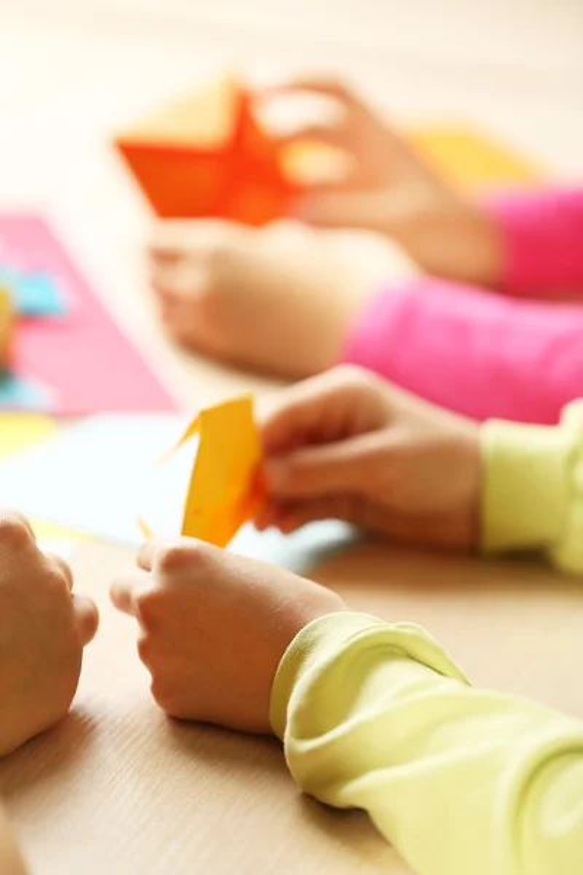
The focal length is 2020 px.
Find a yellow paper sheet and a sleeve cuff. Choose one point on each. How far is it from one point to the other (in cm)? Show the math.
Yellow paper sheet: pixel (222, 473), depth ≈ 77.4 cm
Sleeve cuff: pixel (337, 642), depth ≈ 68.6 cm
Gap across the image ≈ 7.0 cm
Depth gap = 77.4 - 68.6 = 8.8 cm
Total distance = √(gap across the image² + depth gap²) = √(7.0² + 8.8²) = 11.2 cm
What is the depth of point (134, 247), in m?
1.131
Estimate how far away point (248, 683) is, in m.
0.697
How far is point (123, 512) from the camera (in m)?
0.844
